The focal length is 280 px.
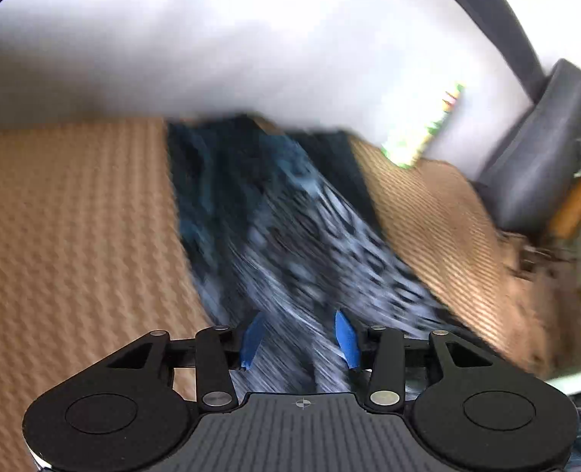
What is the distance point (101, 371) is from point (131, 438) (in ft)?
0.093

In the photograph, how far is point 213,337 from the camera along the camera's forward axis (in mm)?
90

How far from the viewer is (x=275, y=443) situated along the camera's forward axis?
4.3 cm

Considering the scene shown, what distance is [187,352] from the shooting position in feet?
0.271

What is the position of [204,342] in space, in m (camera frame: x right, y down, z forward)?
(-0.028, 0.035, 0.086)

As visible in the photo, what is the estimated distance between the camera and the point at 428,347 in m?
0.080

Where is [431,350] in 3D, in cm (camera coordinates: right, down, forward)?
(4.5, 3.6, 7.7)

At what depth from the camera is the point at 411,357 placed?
3.12 inches

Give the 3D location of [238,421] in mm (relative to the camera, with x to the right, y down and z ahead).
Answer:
(-11, 38, 49)

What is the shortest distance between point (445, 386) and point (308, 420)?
0.115ft

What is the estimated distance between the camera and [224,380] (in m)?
0.064

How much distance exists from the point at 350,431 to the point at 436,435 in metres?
0.018

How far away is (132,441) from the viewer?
1.51 inches

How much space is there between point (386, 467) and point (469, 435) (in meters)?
0.019

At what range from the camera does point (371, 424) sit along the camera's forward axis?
0.047 m

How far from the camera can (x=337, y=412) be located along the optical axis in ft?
0.173

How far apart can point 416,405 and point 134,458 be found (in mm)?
61
